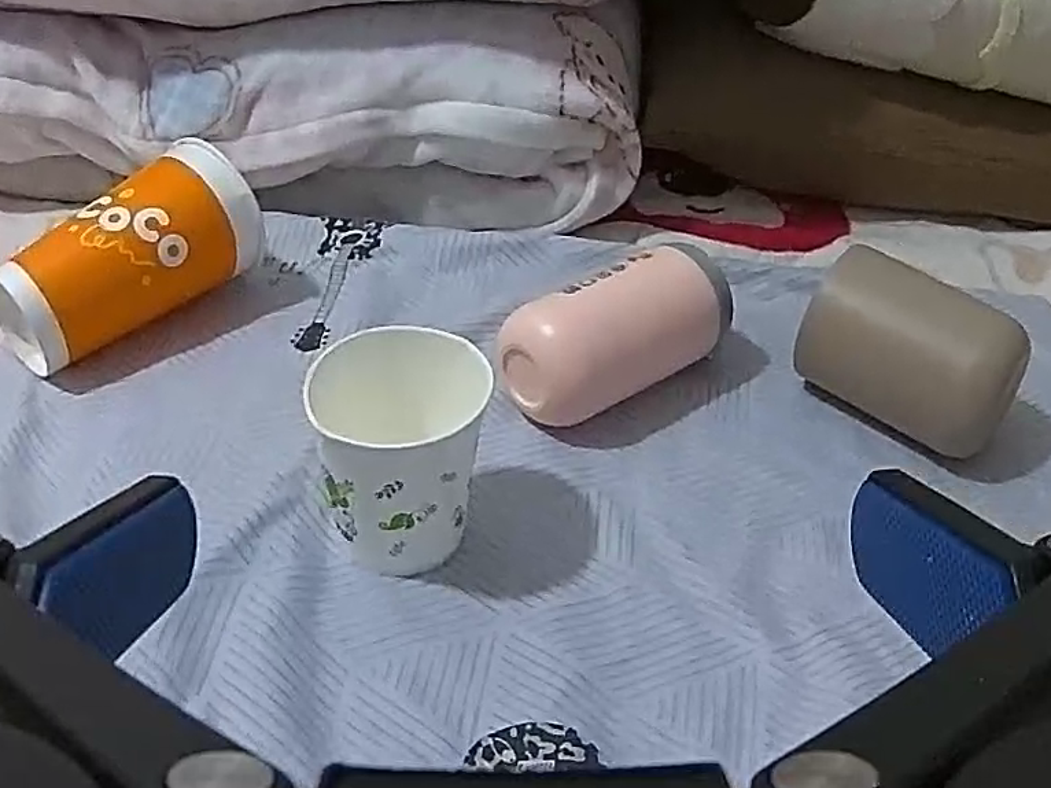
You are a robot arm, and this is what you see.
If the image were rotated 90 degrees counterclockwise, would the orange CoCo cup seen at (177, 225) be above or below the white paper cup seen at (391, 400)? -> below
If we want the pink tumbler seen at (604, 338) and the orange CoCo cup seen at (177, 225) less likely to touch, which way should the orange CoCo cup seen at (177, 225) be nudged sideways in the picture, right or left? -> left
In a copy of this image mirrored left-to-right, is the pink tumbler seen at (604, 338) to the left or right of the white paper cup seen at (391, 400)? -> left
